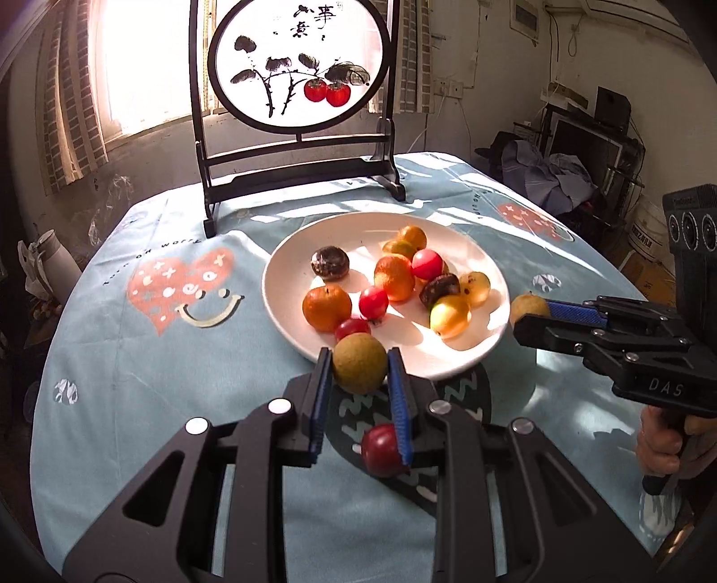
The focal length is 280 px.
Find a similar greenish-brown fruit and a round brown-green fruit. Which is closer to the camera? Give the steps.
Similar greenish-brown fruit: at (529, 305), depth ≈ 13.4 cm
Round brown-green fruit: at (359, 375), depth ≈ 11.3 cm
Comparison: 11.3 < 13.4
Answer: round brown-green fruit
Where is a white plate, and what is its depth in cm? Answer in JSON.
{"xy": [280, 287], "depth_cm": 27.4}
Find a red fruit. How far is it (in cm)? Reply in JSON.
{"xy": [381, 451], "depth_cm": 14.9}
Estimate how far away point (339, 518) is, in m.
0.136
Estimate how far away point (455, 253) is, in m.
0.341
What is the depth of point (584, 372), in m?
0.208
